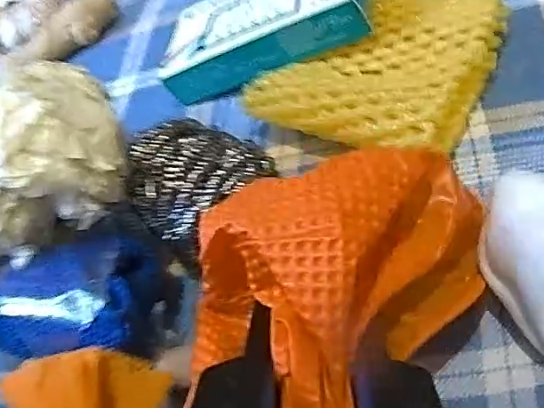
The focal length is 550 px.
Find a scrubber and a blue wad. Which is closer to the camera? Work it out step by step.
Scrubber: at (195, 170), depth: about 15.3 cm
Blue wad: at (70, 303), depth: about 12.9 cm
Compare the depths: 12.9 < 15.3
Closer to the camera: blue wad
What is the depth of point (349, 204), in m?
0.113
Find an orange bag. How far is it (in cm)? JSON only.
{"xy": [328, 250], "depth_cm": 10.6}
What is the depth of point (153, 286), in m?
0.147
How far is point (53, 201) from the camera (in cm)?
14.0
